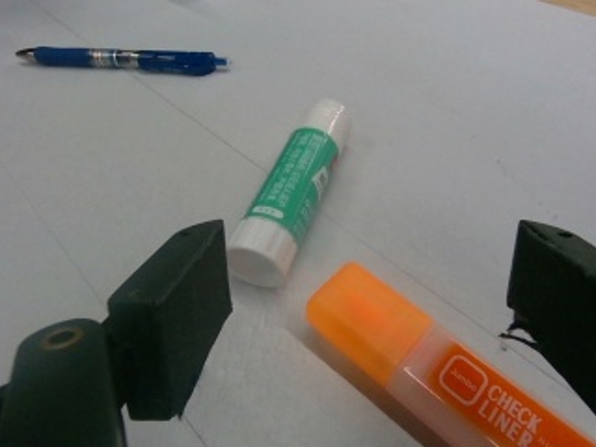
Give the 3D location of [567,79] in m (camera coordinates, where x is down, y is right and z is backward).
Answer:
(-0.094, 0.174, -0.246)

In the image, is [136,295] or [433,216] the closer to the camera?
[136,295]

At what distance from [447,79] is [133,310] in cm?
24.8

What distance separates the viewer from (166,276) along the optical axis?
0.07m

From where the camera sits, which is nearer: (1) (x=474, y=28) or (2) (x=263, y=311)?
(2) (x=263, y=311)

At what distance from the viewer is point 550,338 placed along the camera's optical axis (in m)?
0.08

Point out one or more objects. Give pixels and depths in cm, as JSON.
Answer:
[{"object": "orange highlighter", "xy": [433, 371], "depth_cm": 11.7}]

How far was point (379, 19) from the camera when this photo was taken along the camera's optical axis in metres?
0.31

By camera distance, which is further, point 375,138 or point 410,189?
point 375,138

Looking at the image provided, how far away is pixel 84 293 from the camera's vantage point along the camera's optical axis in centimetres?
16.7

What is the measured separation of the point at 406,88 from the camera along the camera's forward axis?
0.814 feet

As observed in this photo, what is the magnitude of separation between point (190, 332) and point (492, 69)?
10.42 inches

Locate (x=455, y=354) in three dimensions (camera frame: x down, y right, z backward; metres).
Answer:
(0.040, 0.048, -0.119)

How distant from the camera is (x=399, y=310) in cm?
13.0

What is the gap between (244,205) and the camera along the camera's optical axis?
192mm

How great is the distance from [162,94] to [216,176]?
0.296ft

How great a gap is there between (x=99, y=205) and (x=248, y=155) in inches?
2.95

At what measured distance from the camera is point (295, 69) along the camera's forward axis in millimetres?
271
